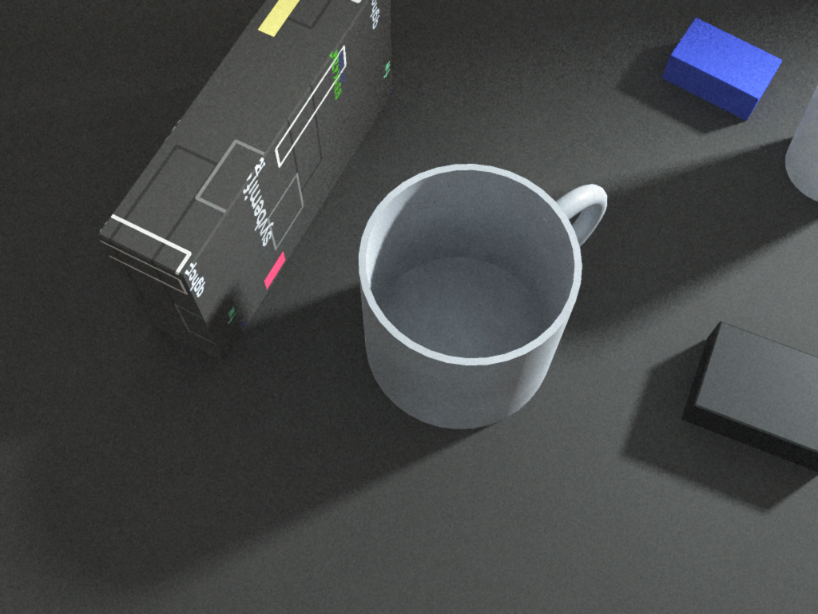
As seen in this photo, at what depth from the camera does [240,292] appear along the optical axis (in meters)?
0.463

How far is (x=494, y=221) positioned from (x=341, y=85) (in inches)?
3.78

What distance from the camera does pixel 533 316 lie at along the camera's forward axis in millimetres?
493

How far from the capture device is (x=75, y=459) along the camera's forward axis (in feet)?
1.531

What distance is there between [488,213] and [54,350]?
22.2 cm

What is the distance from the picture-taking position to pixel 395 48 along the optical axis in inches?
22.08

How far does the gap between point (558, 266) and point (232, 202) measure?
14.5cm

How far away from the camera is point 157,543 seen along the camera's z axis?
0.452m

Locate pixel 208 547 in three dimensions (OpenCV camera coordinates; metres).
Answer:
(-0.091, 0.109, 0.451)

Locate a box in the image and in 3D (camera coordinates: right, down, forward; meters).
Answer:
[251, 166], at (-0.066, -0.058, 0.416)

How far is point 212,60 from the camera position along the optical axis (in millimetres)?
557

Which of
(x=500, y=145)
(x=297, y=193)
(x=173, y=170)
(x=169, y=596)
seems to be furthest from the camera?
(x=500, y=145)

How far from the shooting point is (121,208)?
408 millimetres

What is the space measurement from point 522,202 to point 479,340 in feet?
0.266

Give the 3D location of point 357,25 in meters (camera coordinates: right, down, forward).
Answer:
(-0.023, -0.128, 0.452)

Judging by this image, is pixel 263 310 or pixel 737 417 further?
pixel 263 310

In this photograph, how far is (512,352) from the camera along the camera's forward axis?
0.395m

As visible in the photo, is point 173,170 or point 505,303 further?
point 505,303
